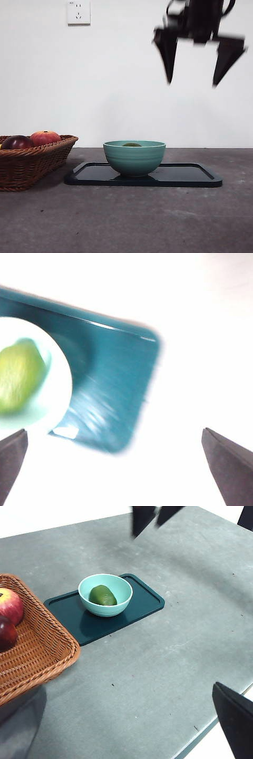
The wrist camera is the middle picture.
Which of the avocado located at (13,378) and the spot at (182,445) is the camera farther from?
A. the avocado located at (13,378)
B. the spot at (182,445)
B
please estimate depth for the spot at (186,295)
A. 0.136 m
B. 0.276 m
C. 0.561 m
B
how far apart the avocado located at (13,378) and the spot at (186,295)
A. 0.147 m
B. 0.208 m
B
Where along the depth axis is the spot at (187,261), counting from the camera?
A. 0.271 m
B. 0.711 m
C. 0.439 m
D. 0.167 m
A
From the camera, how far is the spot at (86,465)?
A. 0.142 m
B. 0.032 m
C. 0.297 m
D. 0.068 m
C
What's the camera's distance to the spot at (174,315)?
A. 0.279 m
B. 0.143 m
A
Estimate depth: the spot at (252,358).
A. 0.288 m
B. 0.191 m
A
What depth would a depth sensor at the camera report for the spot at (211,353)?
A. 0.286 m
B. 0.156 m
A
